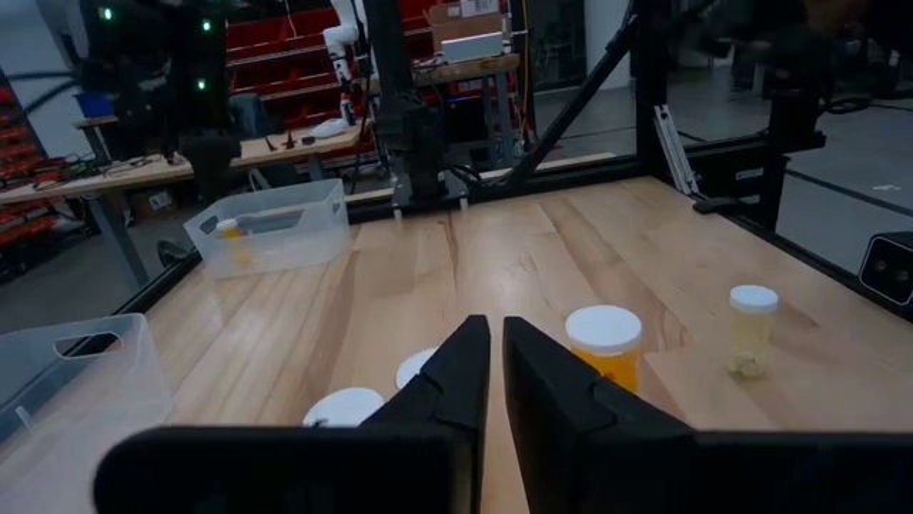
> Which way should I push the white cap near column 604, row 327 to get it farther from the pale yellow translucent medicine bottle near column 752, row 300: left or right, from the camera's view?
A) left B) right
A)
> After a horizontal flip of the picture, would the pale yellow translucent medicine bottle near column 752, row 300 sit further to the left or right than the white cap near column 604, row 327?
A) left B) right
A)
